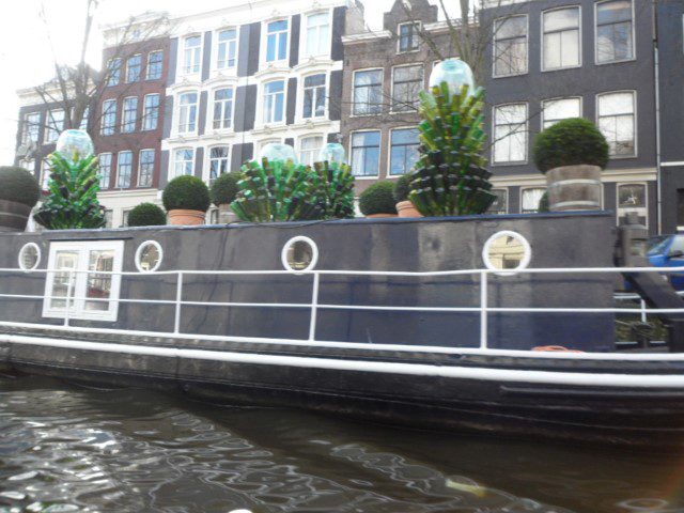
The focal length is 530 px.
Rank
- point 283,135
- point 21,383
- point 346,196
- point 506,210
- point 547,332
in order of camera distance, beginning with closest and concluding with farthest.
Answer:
1. point 547,332
2. point 21,383
3. point 346,196
4. point 506,210
5. point 283,135

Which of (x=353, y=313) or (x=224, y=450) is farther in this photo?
(x=353, y=313)

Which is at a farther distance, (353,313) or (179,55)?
(179,55)

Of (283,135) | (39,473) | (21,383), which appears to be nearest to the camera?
(39,473)

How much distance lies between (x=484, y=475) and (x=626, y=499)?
0.80m

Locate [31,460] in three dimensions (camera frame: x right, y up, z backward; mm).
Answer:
(-2089, -1370, -3588)

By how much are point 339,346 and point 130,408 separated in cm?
213

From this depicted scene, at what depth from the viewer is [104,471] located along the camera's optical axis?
3.42 metres

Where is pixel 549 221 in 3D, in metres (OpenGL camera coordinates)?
(1.63, 0.27, -4.19)

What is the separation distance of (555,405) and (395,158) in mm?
16319

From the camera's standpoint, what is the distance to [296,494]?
3.11 metres

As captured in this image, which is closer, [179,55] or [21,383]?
[21,383]

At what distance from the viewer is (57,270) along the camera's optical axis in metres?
5.43

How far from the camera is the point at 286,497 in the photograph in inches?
121

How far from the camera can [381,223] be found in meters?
4.74

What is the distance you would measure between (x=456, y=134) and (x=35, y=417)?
4456 mm

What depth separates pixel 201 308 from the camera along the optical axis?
5.35 meters

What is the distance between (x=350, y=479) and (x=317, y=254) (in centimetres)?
215

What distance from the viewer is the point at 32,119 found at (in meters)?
28.3

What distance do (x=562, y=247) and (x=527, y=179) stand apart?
1362 cm

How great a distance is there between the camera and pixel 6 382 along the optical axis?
5902mm

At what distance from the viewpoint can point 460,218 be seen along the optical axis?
4.42 m

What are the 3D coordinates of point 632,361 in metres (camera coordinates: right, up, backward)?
(1.95, -0.71, -3.58)
